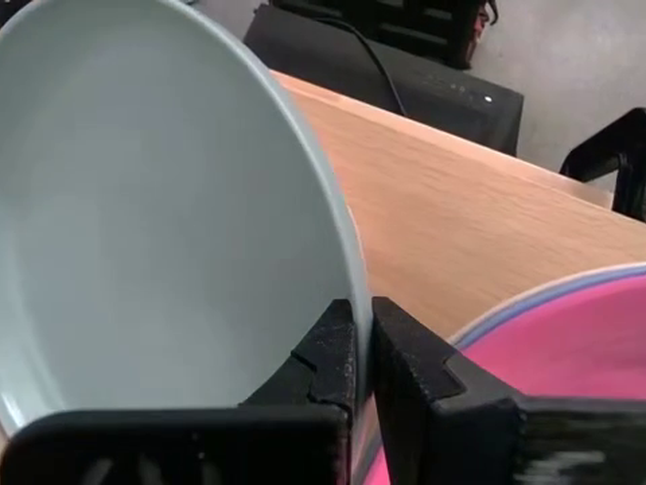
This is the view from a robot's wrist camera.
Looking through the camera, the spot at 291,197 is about 4.5 in away.
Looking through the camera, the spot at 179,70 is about 4.8 in away.
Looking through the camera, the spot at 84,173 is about 6.1 in away.
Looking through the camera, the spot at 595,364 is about 5.1 in away.
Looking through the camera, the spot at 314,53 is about 28.4 in away.
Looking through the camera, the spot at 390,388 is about 3.1 in away.
